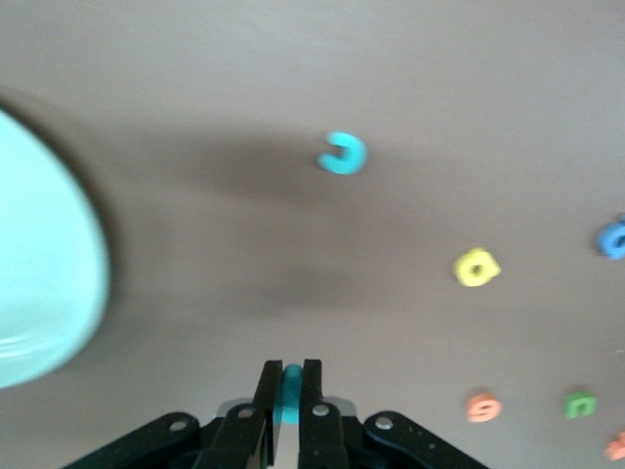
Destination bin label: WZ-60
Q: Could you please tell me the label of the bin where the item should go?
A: The item should go in the bin labelled WZ-60.
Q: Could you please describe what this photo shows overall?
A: A black gripper holds a small teal piece above a plain grey surface. Several small, colourful pieces that look like letters are scattered about, in teal, yellow, blue, green and orange-red. Part of a smooth, rounded mint-coloured object is visible at the left edge.
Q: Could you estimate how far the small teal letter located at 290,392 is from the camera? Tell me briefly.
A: Roughly 15.0cm from the viewpoint.
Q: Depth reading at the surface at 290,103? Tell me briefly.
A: It's roughly 22.0cm from the lens.
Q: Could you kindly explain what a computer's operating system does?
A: An operating system manages the computer's hardware and lets other programs run on it.
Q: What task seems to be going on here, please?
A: Picking up small letter-shaped pieces
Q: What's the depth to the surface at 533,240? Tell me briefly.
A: 27.5cm or so.
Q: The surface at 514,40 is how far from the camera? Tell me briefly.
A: That's 22.0cm.
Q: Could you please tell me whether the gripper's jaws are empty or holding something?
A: The jaws are holding something small between them.
